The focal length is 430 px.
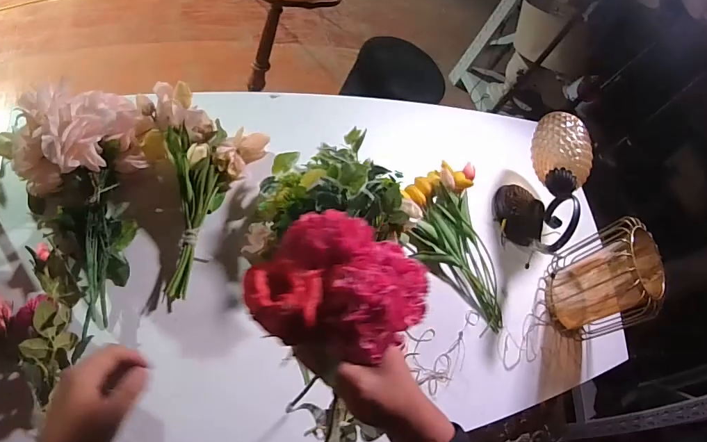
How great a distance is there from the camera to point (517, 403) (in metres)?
0.755

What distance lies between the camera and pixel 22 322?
0.450m

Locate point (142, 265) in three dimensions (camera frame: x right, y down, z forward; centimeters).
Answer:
(-31.6, 6.5, 58.8)

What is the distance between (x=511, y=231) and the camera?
0.907 m

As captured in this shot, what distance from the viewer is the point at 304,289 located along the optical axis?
10.26 inches

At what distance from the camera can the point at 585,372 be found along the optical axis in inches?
34.35

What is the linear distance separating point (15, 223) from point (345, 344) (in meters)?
0.591

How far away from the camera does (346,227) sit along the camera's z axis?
29.2 centimetres

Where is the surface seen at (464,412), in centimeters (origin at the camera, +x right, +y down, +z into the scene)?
(21.5, 32.7, 69.2)

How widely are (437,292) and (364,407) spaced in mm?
491

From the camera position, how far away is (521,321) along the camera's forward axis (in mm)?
834

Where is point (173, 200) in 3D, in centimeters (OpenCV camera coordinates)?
(-28.6, -3.5, 64.2)

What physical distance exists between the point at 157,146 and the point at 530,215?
30.01 inches

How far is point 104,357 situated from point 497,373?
691 millimetres

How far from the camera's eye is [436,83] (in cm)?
153.6

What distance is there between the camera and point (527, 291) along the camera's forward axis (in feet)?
2.874
